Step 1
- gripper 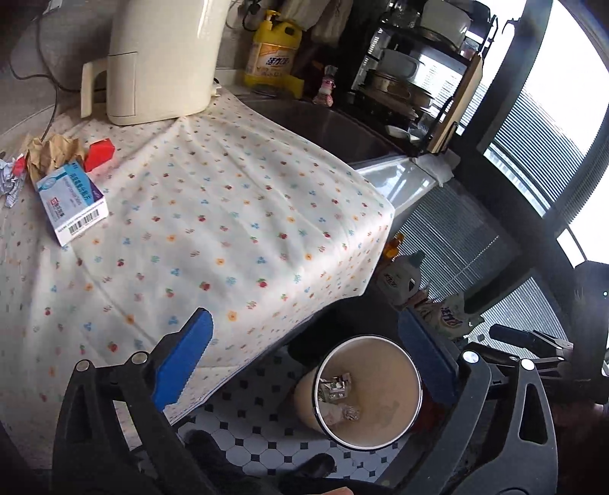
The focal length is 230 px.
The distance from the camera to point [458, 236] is 73.2 centimetres.
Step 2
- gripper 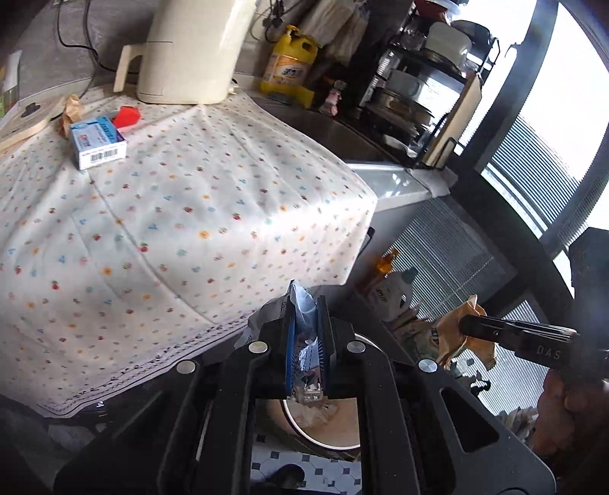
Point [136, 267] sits 14.6 centimetres from the camera.
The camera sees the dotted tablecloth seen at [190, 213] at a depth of 19.0 centimetres.
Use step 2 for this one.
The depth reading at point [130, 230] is 15.2 centimetres.
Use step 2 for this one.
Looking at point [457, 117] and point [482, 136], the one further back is point [482, 136].
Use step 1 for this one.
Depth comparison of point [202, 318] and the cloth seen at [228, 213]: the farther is the cloth seen at [228, 213].
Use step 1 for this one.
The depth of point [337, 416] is 48.2 centimetres.
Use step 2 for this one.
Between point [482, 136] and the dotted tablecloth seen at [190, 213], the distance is 82.4 centimetres.
